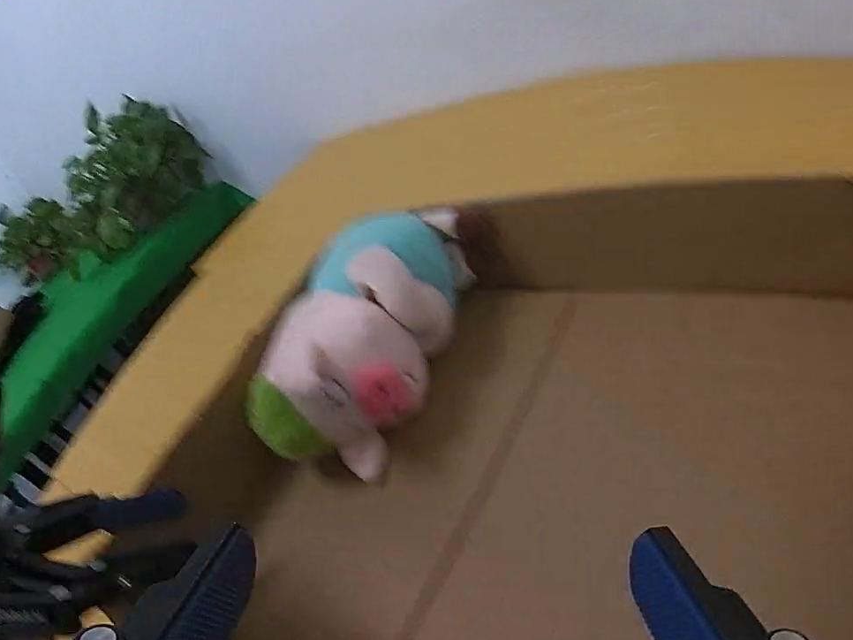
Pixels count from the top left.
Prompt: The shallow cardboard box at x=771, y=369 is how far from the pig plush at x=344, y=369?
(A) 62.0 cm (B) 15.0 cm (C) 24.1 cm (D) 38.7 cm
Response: (C) 24.1 cm

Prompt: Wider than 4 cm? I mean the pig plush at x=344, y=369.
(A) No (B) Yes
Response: (B) Yes

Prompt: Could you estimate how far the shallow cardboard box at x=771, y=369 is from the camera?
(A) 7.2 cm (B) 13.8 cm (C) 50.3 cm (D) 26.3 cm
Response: (D) 26.3 cm

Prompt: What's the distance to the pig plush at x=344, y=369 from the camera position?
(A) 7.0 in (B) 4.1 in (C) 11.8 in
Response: (C) 11.8 in

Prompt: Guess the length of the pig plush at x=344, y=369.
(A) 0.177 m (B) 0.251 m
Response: (A) 0.177 m

